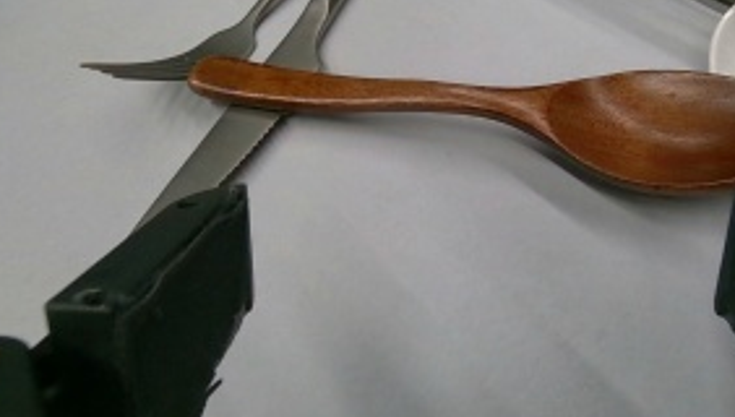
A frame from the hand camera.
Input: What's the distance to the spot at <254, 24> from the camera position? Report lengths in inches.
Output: 8.8 in
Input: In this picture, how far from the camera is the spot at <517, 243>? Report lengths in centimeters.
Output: 14.7 cm
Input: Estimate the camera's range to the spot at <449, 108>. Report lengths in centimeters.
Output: 16.1 cm
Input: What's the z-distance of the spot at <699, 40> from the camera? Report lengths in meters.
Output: 0.178 m
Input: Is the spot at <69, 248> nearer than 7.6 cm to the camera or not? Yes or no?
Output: no
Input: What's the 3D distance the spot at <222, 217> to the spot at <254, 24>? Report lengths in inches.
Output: 6.3 in
